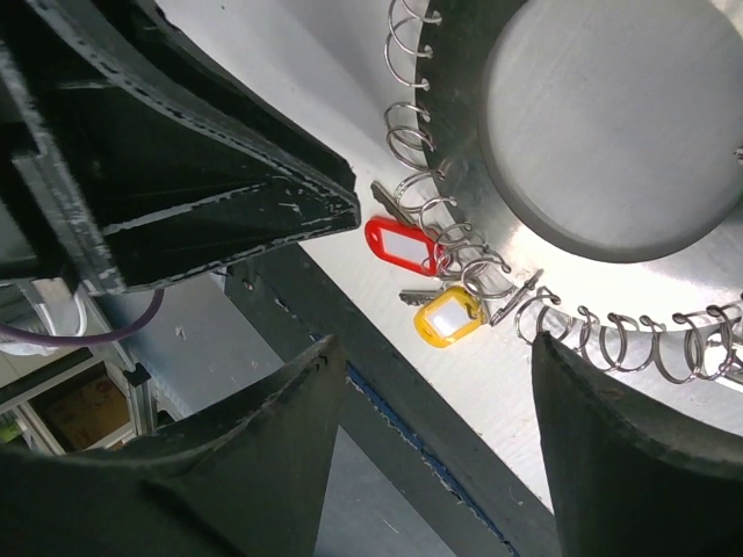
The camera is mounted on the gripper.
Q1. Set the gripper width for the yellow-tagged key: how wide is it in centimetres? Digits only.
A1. 2.2

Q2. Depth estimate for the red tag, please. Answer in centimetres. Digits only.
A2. 23.2

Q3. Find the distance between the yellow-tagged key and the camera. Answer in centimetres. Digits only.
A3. 23.5

